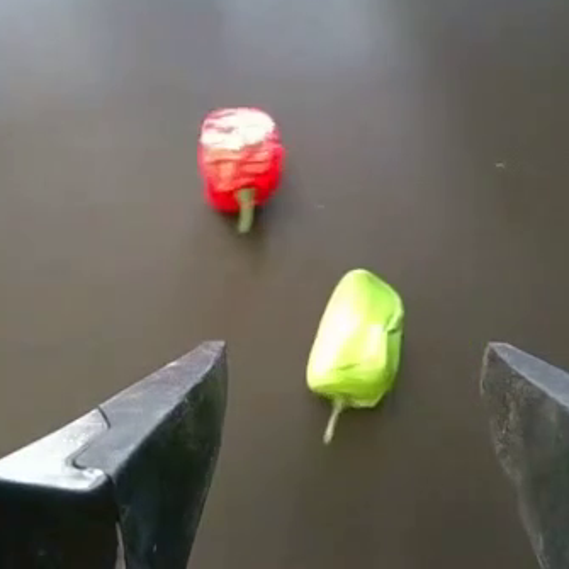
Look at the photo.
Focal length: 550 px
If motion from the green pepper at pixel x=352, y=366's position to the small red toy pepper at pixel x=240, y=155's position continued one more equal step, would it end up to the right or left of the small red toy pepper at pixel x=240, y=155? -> Left
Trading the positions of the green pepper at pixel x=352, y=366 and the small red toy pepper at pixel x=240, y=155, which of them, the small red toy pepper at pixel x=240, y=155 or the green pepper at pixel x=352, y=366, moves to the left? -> The green pepper
